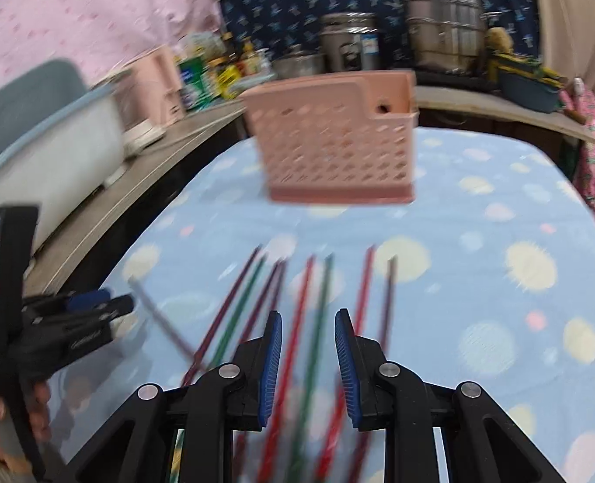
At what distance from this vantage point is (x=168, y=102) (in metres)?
0.647

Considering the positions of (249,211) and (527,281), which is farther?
(249,211)

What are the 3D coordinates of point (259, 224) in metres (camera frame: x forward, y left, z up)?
(0.325, 0.046, 0.021)

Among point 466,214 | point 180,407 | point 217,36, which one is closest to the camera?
point 180,407

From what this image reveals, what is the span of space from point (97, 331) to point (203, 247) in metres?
0.182

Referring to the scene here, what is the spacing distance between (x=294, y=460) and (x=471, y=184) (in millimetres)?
361

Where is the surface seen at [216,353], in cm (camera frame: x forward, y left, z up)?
(20.4, 6.8, -9.2)

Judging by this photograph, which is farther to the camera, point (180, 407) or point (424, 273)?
point (424, 273)

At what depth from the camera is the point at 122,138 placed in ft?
1.343

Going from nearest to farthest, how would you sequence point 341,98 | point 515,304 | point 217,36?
point 515,304 → point 341,98 → point 217,36

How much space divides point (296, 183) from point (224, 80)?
0.874 metres

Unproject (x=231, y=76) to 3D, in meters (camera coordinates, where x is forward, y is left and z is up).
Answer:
(0.912, 0.269, 0.659)

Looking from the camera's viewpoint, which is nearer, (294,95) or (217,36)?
(294,95)

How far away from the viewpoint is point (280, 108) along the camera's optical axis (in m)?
0.261

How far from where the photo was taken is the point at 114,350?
0.724 feet

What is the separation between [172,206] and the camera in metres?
0.416

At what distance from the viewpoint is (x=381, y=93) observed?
272 millimetres

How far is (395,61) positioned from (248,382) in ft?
4.251

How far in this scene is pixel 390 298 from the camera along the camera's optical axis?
210 mm

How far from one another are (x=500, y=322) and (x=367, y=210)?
7.35 inches

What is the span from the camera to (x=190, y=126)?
1.890ft

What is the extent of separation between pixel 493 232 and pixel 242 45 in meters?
1.148

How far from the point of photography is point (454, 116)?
571 mm
